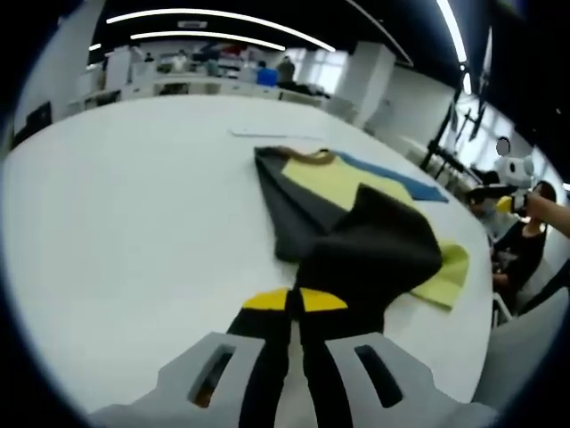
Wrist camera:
Is pixel (203, 119) less than 40in away from where the picture was taken? Return a boolean. -> true
Determine whether the strip seen at (267, 134) or pixel (437, 100) is closer to the camera. -> strip seen at (267, 134)
From where this photo was taken, how far away is pixel (142, 127) (inches)? -> 11.5
Quick one: depth of pixel (401, 88) (inches)? -> 135.3
is pixel (287, 144) closer than 8in to the camera
Return a boolean. -> false
which one is more distant pixel (319, 68) or pixel (256, 218) -> pixel (319, 68)
